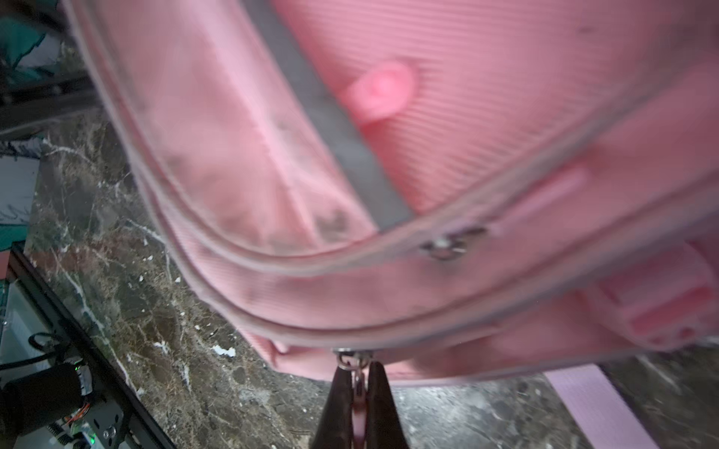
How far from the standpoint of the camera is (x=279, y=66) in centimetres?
6.5

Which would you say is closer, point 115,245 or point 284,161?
point 284,161

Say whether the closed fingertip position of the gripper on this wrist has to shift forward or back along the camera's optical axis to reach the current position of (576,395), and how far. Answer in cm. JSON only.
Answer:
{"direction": "forward", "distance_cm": 5.0}

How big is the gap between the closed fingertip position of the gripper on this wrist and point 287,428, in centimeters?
18.6

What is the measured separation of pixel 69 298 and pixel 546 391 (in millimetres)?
597

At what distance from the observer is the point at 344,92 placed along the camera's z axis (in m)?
0.062

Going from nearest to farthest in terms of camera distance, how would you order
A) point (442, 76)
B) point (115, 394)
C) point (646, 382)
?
1. point (442, 76)
2. point (646, 382)
3. point (115, 394)

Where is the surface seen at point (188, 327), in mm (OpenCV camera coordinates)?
(-185, 98, 277)

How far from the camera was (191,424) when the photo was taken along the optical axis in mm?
277

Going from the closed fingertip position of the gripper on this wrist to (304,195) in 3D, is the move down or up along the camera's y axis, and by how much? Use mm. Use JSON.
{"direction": "up", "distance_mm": 59}

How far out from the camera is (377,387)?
74mm

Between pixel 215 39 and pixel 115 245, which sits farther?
pixel 115 245

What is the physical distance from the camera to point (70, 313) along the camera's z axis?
14.95 inches

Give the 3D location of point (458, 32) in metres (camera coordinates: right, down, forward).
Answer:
(0.023, -0.043, 0.058)

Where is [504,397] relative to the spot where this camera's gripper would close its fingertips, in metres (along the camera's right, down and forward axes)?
(0.095, 0.048, 0.067)

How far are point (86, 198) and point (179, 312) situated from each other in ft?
0.790

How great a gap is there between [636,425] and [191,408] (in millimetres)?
372

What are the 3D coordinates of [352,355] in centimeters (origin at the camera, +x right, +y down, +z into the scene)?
(-0.2, 4.3, 9.5)

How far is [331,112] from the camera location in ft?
0.204

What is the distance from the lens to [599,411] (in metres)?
0.141

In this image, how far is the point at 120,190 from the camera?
0.324 meters

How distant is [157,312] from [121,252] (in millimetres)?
98

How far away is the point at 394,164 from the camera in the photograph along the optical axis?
2.42 inches

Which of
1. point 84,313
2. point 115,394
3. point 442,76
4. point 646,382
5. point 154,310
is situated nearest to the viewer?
point 442,76

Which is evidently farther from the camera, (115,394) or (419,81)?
(115,394)

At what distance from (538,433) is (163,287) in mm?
368

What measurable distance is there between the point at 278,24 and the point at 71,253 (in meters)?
0.519
